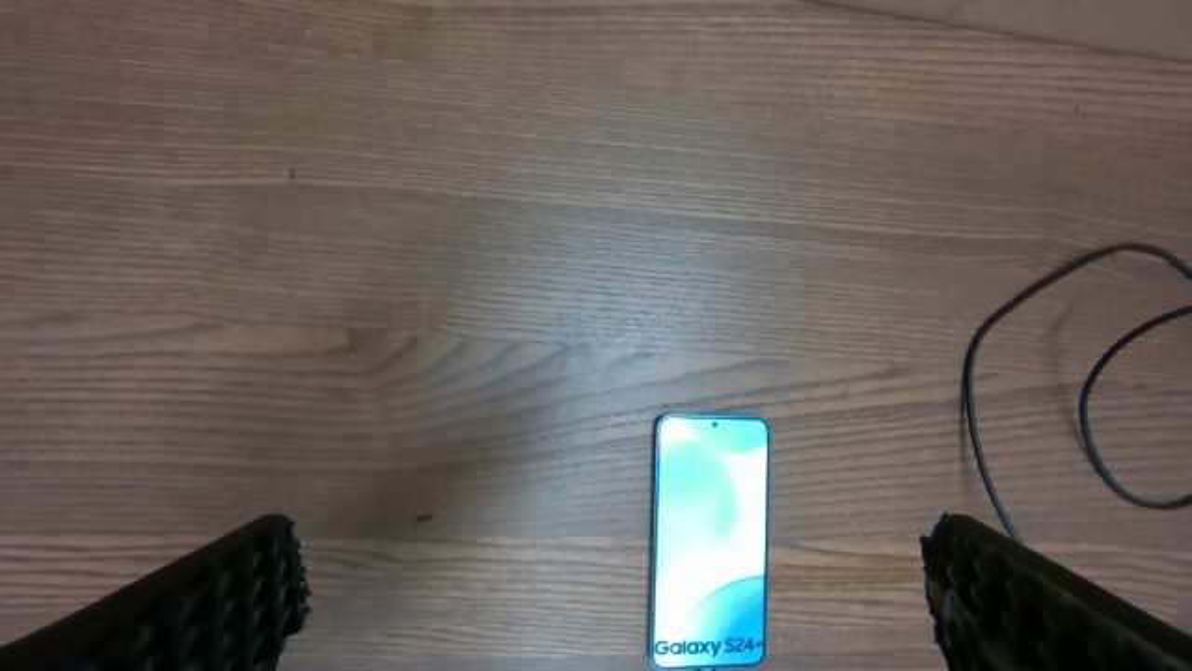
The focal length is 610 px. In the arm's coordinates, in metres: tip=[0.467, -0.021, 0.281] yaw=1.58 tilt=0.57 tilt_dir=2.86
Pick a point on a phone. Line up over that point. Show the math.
Phone: at (710, 446)
Where the gripper would land: (512, 428)
Offset right in the image: about 0.124 m
Offset up in the image: about -0.011 m
Image right, in the arm's axes = (cos(yaw), sin(yaw)) = (cos(1.58), sin(1.58)) = (-0.009, 1.000)
Image up, in the arm's axes = (-sin(yaw), cos(yaw)) = (-1.000, -0.009)
Move = offset right * image right + offset up * image up = 0.124 * (-0.009, 1.000) + (-0.011) * (-1.000, -0.009) = (0.010, 0.124) m
Goal = tip + move = (0.467, -0.021) + (0.010, 0.124) = (0.477, 0.103) m
Distance to move = sqrt(0.010^2 + 0.124^2) = 0.124 m
Lined up before moving (within 0.02 m)? 0.124 >= 0.02, so no
